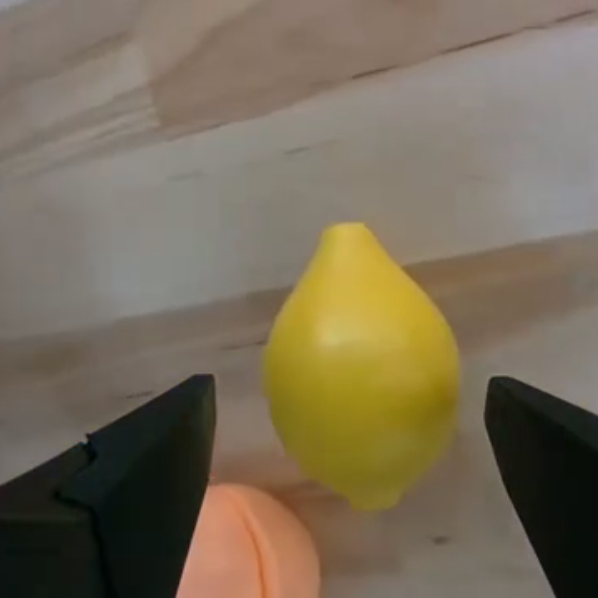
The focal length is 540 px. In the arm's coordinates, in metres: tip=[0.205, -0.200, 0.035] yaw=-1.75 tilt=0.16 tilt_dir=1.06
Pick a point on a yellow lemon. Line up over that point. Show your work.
Yellow lemon: pixel (361, 369)
Going straight down, the gripper lands at: (354, 390)
Error right in the picture: about 0.001 m
Error up in the picture: about 0.004 m
Picture right, in the arm's axes = (cos(yaw), sin(yaw)) = (cos(-1.75), sin(-1.75)) = (-0.178, -0.984)
Picture up, in the arm's axes = (-sin(yaw), cos(yaw)) = (0.984, -0.178)
Move = error right * picture right + error up * picture up = 0.001 * (-0.178, -0.984) + 0.004 * (0.984, -0.178) = (0.004, -0.002) m
Target = tip + move = (0.205, -0.200) + (0.004, -0.002) = (0.209, -0.202) m
Distance to move = sqrt(0.004^2 + (-0.002)^2) = 0.004 m
Lined up to begin with (within 0.02 m)? 0.004 < 0.02, so yes
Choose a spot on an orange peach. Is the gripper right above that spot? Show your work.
Orange peach: pixel (251, 544)
Going straight down, the gripper lands at: (354, 390)
Error right in the picture: about -0.026 m
Error up in the picture: about -0.048 m
Picture right, in the arm's axes = (cos(yaw), sin(yaw)) = (cos(-1.75), sin(-1.75)) = (-0.178, -0.984)
Picture up, in the arm's axes = (-sin(yaw), cos(yaw)) = (0.984, -0.178)
Move = error right * picture right + error up * picture up = -0.026 * (-0.178, -0.984) + (-0.048) * (0.984, -0.178) = (-0.043, 0.034) m
Target = tip + move = (0.205, -0.200) + (-0.043, 0.034) = (0.162, -0.166) m
Distance to move = sqrt((-0.043)^2 + 0.034^2) = 0.055 m
Lined up (within 0.02 m)? 0.055 >= 0.02, so no
